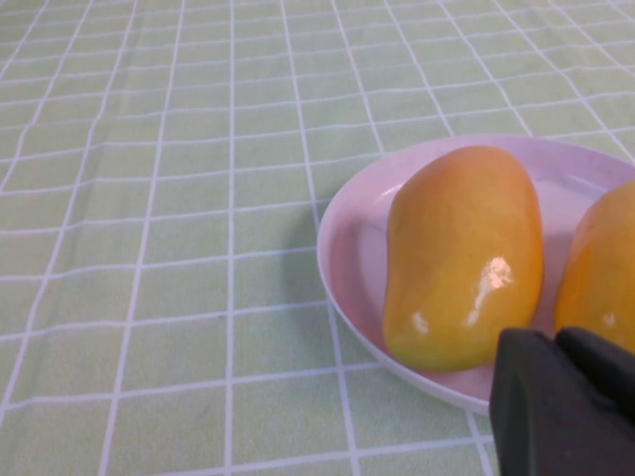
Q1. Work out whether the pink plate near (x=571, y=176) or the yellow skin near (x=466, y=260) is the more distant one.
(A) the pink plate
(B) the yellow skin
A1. A

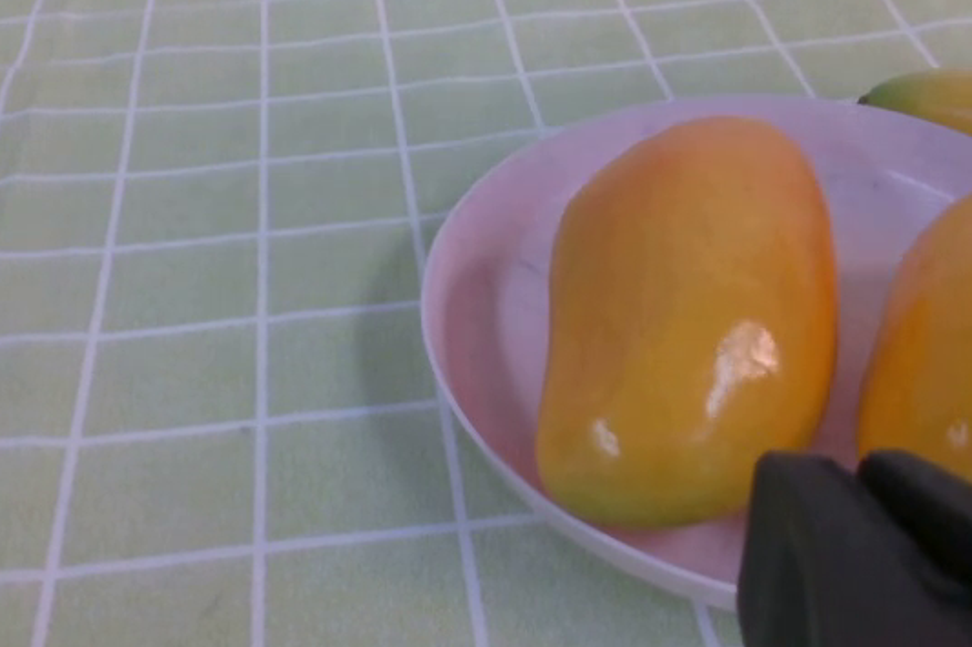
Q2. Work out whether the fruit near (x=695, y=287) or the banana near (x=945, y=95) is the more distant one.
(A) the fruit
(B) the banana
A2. B

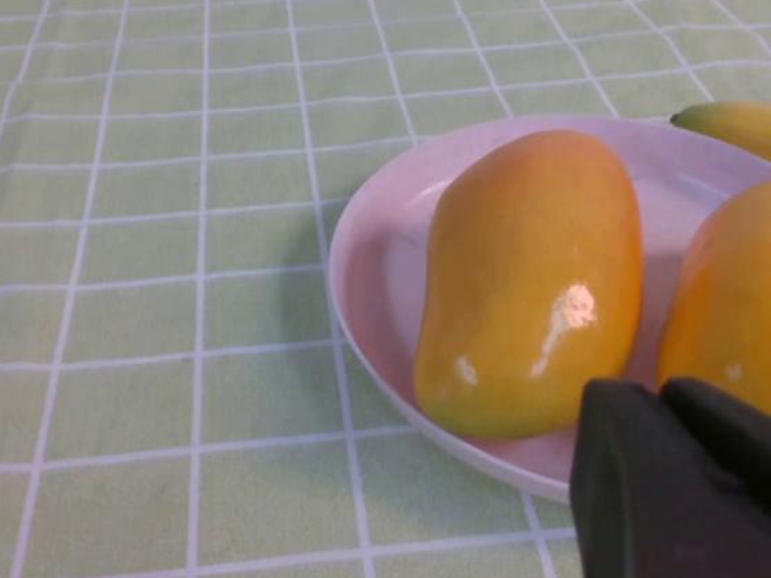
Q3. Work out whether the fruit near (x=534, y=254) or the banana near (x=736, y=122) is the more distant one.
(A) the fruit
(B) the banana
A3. B

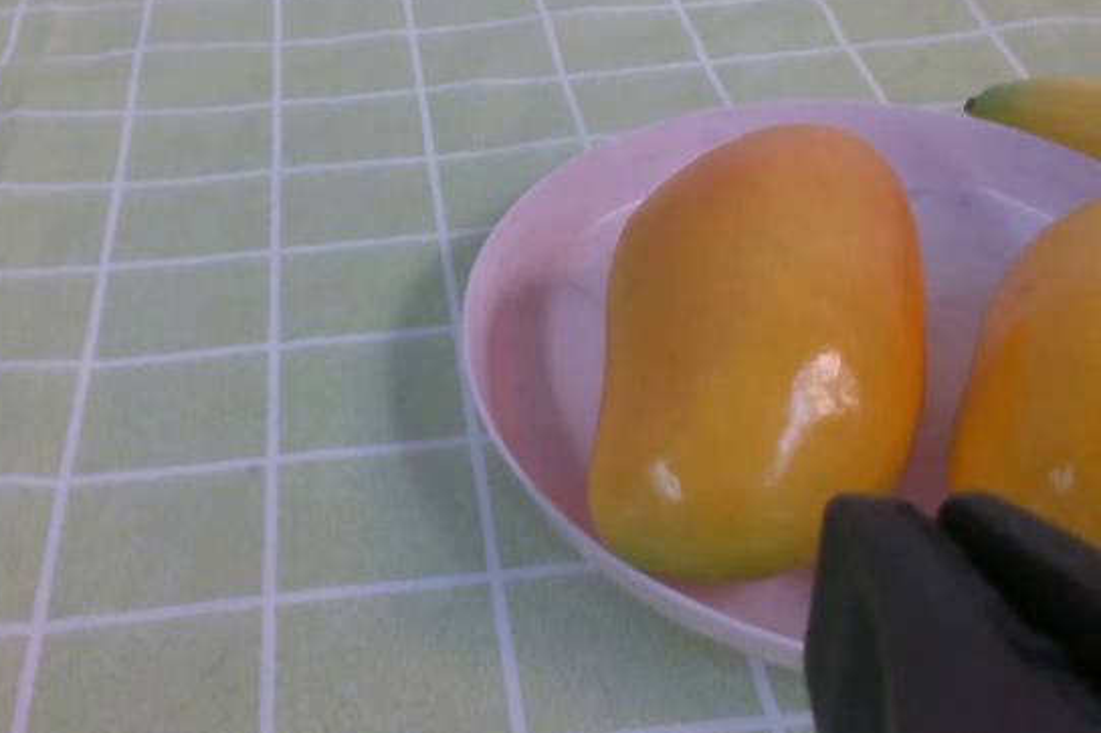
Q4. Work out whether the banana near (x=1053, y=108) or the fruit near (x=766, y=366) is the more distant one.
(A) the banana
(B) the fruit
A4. A

